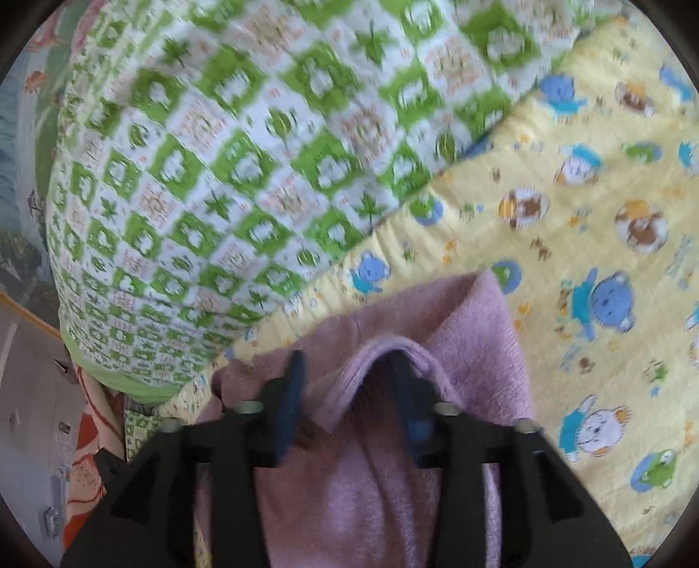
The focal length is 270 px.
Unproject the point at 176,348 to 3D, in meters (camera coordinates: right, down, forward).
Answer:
(-0.263, 0.093, 0.350)

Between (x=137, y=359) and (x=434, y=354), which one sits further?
(x=137, y=359)

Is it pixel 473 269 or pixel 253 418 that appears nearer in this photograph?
pixel 253 418

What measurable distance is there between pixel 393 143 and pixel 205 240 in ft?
0.540

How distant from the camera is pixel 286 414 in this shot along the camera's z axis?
3.19 inches

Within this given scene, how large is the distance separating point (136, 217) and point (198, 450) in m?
0.207

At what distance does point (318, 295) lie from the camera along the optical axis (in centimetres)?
23.3

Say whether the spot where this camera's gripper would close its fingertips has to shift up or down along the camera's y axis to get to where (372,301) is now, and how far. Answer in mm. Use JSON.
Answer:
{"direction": "up", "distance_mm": 27}

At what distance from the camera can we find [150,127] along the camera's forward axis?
0.127 metres

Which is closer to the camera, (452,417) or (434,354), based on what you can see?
(452,417)

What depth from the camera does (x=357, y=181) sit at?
0.174 m

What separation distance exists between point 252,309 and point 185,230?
0.121 metres

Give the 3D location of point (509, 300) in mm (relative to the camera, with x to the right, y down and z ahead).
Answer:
(80, 6, 115)

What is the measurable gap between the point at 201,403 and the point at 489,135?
520 millimetres

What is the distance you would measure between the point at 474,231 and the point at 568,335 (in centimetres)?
8.2

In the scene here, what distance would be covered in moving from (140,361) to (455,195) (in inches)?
20.10

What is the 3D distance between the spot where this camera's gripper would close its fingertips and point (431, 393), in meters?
0.053

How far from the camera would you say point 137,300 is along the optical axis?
241 millimetres

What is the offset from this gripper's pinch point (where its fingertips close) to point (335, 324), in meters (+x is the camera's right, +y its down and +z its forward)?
(-0.010, -0.009, 0.071)

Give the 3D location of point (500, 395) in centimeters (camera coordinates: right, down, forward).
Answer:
(6.3, 4.3, 9.0)

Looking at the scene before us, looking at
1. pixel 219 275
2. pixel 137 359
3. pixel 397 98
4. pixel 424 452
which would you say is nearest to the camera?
pixel 424 452

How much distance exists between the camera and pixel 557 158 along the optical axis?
4.07 inches

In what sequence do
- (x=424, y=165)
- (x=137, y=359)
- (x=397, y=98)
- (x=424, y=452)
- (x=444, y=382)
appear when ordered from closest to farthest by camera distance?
1. (x=424, y=452)
2. (x=444, y=382)
3. (x=397, y=98)
4. (x=424, y=165)
5. (x=137, y=359)

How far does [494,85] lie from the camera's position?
0.351ft

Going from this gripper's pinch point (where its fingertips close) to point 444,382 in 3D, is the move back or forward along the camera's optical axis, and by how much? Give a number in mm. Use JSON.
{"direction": "back", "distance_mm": 28}

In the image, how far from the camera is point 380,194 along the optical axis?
0.594 ft

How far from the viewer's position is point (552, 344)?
9.1cm
